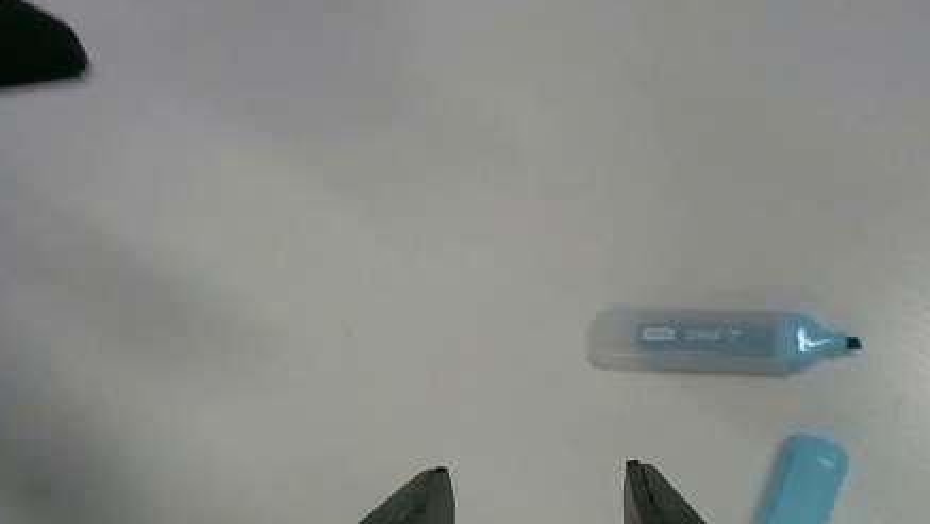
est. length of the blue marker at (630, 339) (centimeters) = 11
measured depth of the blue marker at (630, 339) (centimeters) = 35
